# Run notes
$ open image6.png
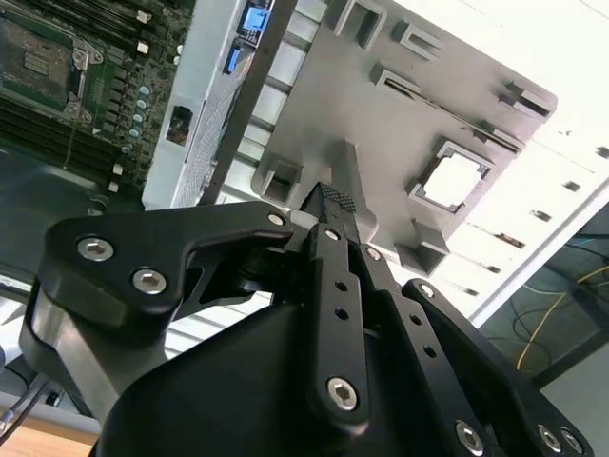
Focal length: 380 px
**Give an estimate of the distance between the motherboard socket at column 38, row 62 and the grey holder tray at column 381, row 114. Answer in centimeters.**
Roughly 29.8 cm in a straight line.

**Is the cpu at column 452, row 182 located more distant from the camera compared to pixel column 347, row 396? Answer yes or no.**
yes

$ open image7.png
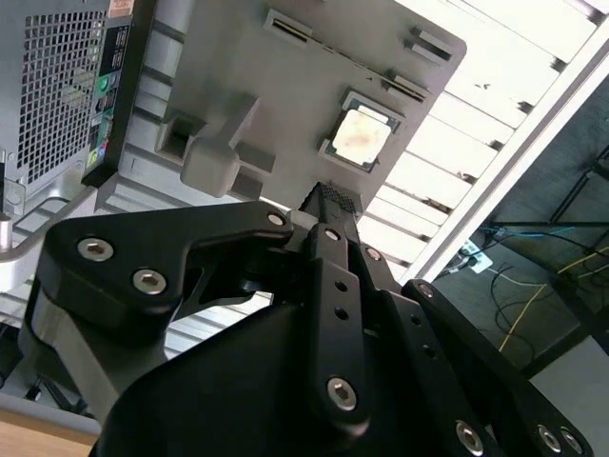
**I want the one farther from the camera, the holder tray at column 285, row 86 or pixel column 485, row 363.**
Farther: the holder tray at column 285, row 86

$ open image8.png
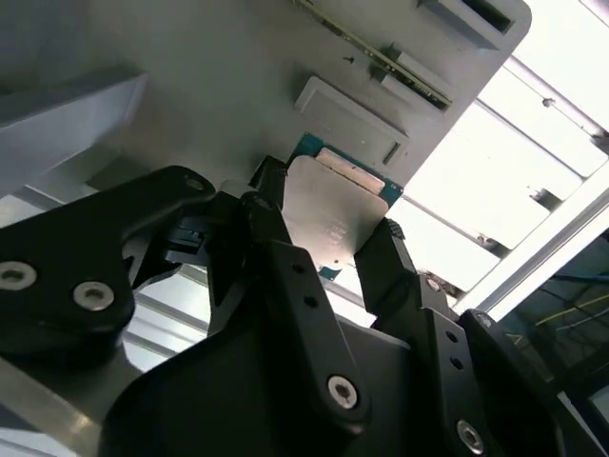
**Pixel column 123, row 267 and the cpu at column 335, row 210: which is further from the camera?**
Probably the cpu at column 335, row 210.

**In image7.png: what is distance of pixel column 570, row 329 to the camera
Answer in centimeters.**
161.1 cm.

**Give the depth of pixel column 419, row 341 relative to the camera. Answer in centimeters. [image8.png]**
9.4 cm, roughly.

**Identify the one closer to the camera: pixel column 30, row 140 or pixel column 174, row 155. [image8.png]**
Pixel column 30, row 140 sits closer.

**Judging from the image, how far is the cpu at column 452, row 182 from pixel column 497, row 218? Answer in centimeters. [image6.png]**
That's roughly 8.6 cm.

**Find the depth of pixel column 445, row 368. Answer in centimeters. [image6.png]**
That's 8.3 cm.

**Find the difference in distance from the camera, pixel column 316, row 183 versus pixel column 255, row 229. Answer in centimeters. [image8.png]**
Pixel column 316, row 183 is farther by 4.4 cm.

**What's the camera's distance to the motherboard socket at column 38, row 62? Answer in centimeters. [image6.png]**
The camera is 31.4 cm from the motherboard socket at column 38, row 62.

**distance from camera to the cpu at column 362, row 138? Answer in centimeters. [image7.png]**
The cpu at column 362, row 138 sits about 33.8 cm away.

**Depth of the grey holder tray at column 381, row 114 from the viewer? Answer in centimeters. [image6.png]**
It's about 34.2 cm away.

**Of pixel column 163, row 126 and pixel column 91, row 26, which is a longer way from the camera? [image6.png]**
Pixel column 91, row 26 is more distant.

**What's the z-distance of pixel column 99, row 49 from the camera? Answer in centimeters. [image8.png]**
It's 17.6 cm away.

